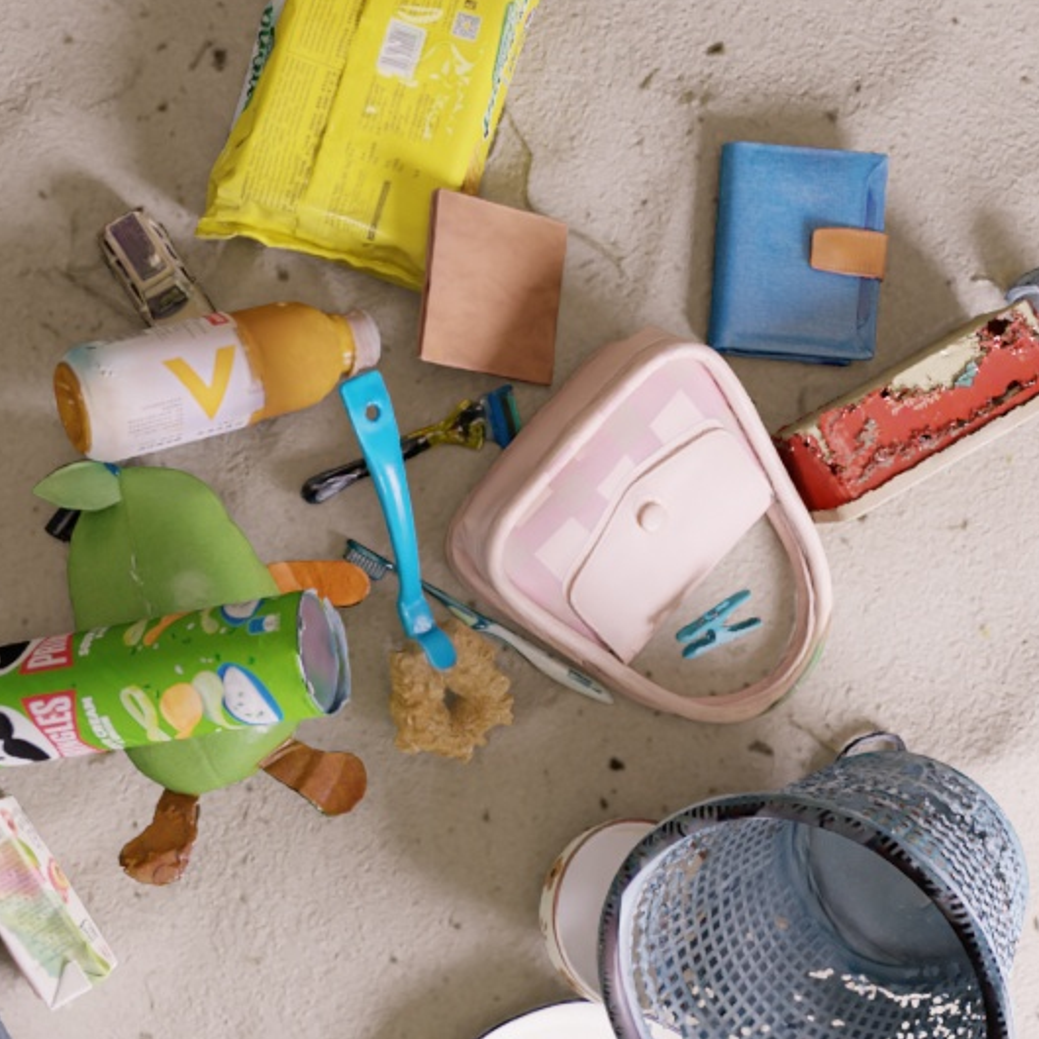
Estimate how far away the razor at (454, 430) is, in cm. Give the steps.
Edges: (305, 502), (518, 407)
Physical span across the view: about 14.2 cm
Span in the image = sqrt((518 - 305)^2 + (502 - 407)^2) = 233 px
Focal length: about 1800 px
Depth = focal length * physical span / span in the image = 1800 * 14.2 / 233 = 109.7 cm
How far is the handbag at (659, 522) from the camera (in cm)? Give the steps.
Edges: (526, 422), (812, 662)
Physical span across the view: about 22.6 cm
Span in the image = sqrt((812 - 526)^2 + (662 - 422)^2) = 373 px
Depth = focal length * physical span / span in the image = 1800 * 22.6 / 373 = 109.1 cm
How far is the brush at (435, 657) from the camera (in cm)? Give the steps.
Edges: (377, 370), (442, 756)
Physical span across the view: about 22.4 cm
Span in the image = sqrt((442 - 377)^2 + (756 - 370)^2) = 391 px
Depth = focal length * physical span / span in the image = 1800 * 22.4 / 391 = 103.1 cm
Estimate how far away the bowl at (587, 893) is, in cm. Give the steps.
Edges: (637, 819), (579, 995)
Physical span across the view: about 11.1 cm
Span in the image = sqrt((637 - 579)^2 + (995 - 819)^2) = 185 px
Depth = focal length * physical span / span in the image = 1800 * 11.1 / 185 = 108.0 cm
